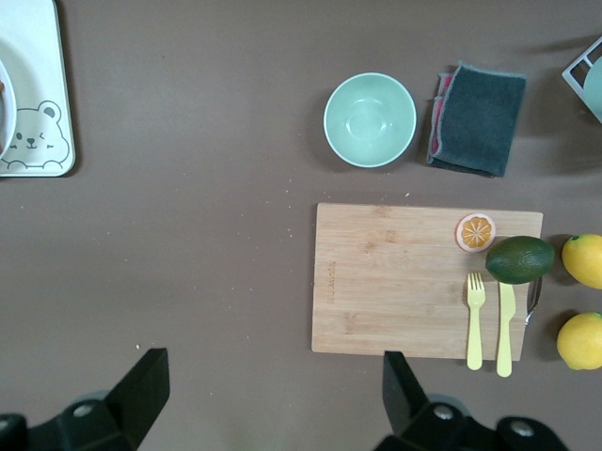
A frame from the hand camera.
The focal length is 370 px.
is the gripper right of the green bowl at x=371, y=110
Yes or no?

no

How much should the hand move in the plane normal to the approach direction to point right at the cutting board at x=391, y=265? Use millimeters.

147 millimeters to the right and 42 millimeters down

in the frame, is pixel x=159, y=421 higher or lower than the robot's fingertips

lower

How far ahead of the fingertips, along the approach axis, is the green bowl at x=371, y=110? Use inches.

14.4 inches

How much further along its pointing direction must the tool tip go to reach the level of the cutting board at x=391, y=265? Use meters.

0.379 meters

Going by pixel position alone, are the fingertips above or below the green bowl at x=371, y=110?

below

